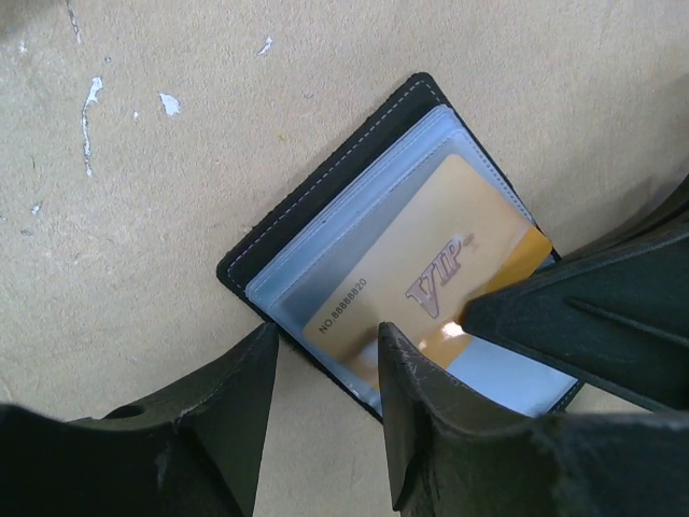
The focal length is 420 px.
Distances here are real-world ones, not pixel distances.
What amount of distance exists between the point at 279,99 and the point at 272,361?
0.285 feet

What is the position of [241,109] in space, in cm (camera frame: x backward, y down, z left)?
(-13.9, -5.1, 3.6)

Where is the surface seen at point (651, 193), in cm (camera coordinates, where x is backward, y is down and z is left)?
(-18.9, -3.1, -13.8)

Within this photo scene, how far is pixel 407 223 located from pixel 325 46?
0.067m

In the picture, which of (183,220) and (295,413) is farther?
(295,413)

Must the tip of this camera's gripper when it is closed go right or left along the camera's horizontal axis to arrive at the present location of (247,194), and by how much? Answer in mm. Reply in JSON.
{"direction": "left", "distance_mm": 28}

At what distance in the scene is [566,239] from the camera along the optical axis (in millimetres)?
182

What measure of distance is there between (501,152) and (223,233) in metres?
0.111

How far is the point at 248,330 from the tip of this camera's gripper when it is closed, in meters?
0.030

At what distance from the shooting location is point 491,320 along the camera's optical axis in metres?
0.152

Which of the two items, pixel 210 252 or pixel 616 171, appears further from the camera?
pixel 616 171

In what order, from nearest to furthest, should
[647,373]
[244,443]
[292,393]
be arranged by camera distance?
[244,443] → [647,373] → [292,393]

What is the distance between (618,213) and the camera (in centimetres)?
18.7

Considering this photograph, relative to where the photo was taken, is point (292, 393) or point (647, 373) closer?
point (647, 373)

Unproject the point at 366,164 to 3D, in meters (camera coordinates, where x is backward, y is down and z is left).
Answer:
(-0.148, -0.035, -0.006)

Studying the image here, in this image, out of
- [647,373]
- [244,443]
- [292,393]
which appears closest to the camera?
[244,443]

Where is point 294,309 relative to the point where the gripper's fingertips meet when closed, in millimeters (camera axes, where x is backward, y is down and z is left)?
(-1, -8, 12)

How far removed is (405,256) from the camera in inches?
6.01

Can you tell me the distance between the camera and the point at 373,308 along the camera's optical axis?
0.506 ft

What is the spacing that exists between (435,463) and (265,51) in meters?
0.132

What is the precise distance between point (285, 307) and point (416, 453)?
0.084 m

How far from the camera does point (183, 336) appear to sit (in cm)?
15.0

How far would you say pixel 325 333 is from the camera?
15.3 centimetres

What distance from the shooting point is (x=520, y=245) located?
0.161m

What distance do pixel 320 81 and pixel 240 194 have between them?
4.8 centimetres

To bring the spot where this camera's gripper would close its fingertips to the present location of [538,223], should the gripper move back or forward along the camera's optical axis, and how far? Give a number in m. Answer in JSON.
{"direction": "forward", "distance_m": 0.029}

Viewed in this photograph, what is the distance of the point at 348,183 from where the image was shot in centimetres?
14.8
